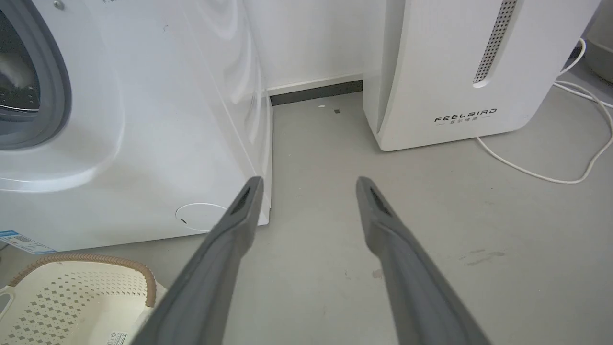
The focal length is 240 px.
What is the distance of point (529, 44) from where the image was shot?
40.8cm

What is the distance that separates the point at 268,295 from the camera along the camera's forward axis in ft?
1.463

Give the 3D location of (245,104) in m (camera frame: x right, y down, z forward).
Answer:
(-0.121, -0.133, 0.480)

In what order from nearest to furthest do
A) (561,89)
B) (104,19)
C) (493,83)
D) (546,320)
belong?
1. (104,19)
2. (546,320)
3. (493,83)
4. (561,89)

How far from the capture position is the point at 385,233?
0.274ft

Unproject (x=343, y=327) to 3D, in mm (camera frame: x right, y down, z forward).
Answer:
(65, 266, 394)

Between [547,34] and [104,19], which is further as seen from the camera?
[547,34]

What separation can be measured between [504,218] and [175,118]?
2.030ft

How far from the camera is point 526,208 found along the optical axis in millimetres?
472

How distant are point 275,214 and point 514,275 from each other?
1.568ft

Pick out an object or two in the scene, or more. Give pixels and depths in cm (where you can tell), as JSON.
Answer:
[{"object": "white slanted appliance", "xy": [454, 72], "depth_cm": 44.8}, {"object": "white cable", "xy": [541, 178]}, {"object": "washing machine", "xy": [158, 120], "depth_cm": 29.8}, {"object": "grey gasket", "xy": [52, 72], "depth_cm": 26.0}]

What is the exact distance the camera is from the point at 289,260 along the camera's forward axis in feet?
1.596

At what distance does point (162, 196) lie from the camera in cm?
41.1

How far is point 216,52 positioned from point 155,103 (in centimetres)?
12.8

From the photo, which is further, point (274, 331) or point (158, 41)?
point (274, 331)

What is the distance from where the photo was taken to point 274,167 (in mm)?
679

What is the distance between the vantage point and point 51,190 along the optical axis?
38.0cm

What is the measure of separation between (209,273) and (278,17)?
2.543ft
